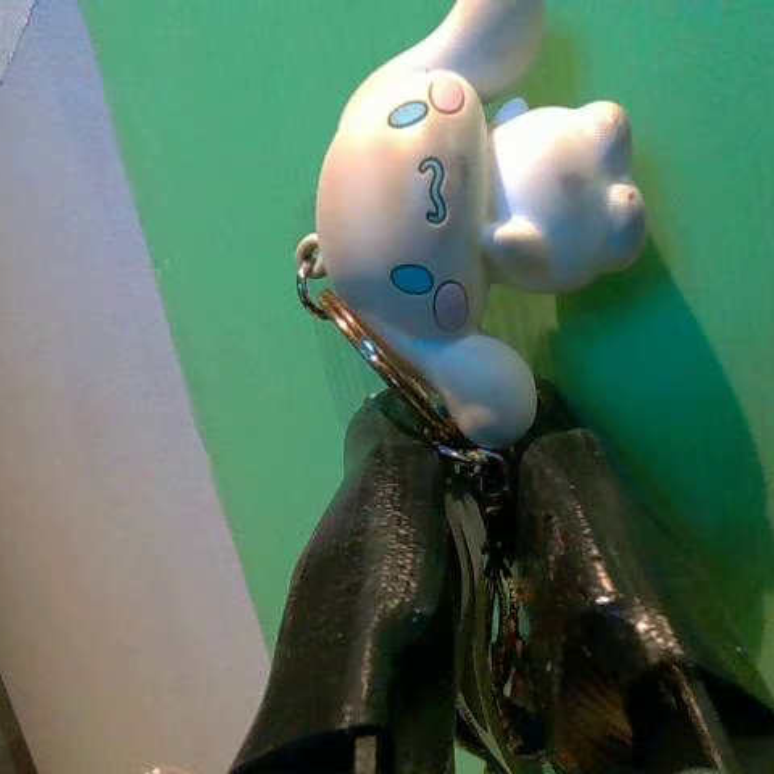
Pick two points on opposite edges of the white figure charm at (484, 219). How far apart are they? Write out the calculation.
Real size ≈ 4.0 cm
Edges: (369, 325), (613, 103)
Size in the image = √((613 − 369)² + (325 − 103)²) = 330 px
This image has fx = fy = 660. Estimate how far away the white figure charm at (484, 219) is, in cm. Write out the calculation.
Distance from the camera = focal length × real size ÷ size in the image = 660 × 4.0 ÷ 330 = 8.0 cm
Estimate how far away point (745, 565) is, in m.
0.095
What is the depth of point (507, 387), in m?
0.079
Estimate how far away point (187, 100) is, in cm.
12.3
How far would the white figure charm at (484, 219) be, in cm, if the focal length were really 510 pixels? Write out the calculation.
Distance from the camera = focal length × real size ÷ size in the image = 510 × 4.0 ÷ 330 = 6.2 cm
